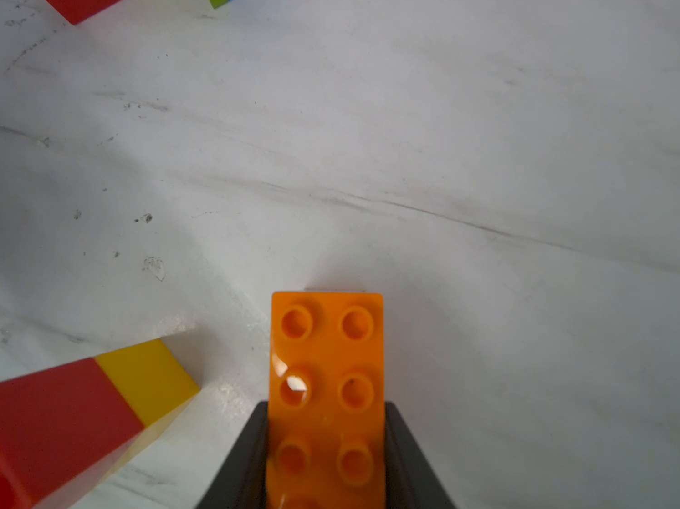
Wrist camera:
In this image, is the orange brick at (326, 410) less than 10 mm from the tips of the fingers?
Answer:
no
